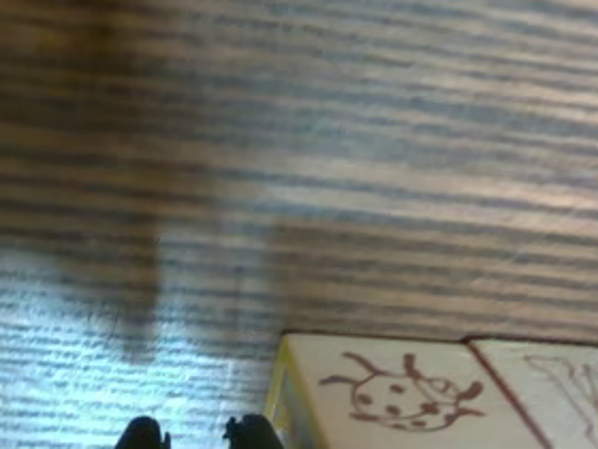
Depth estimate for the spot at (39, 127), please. Around 85 mm.
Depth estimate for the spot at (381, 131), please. Around 97 mm.
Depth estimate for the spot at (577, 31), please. Around 97 mm.
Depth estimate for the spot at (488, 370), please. Around 110 mm.
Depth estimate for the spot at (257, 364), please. Around 110 mm.
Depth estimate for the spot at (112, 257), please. Around 96 mm.
